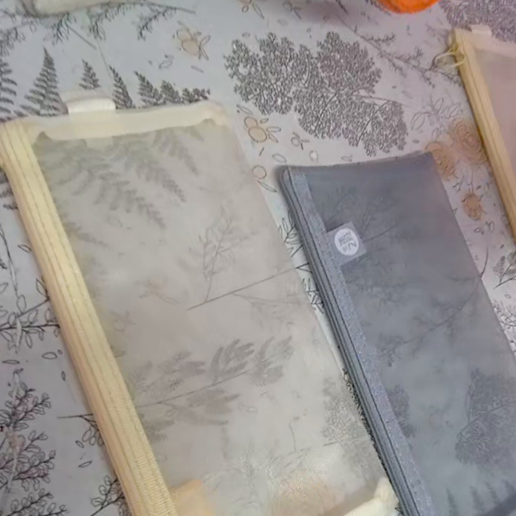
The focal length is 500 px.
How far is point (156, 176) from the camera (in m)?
0.253
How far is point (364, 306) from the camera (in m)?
0.290
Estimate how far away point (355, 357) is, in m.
0.271
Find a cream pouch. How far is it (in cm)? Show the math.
Position in the image: (240, 449)
Edges: (85, 396), (312, 310)
Size in pixels = √((312 - 85)² + (396 - 310)²) = 243 px
True size ≈ 11.9 cm
Distance from the camera = focal length × true size / size in pixels = 500 × 11.9 / 243 = 24.5 cm
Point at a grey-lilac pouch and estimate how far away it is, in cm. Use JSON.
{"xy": [441, 387], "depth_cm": 29.6}
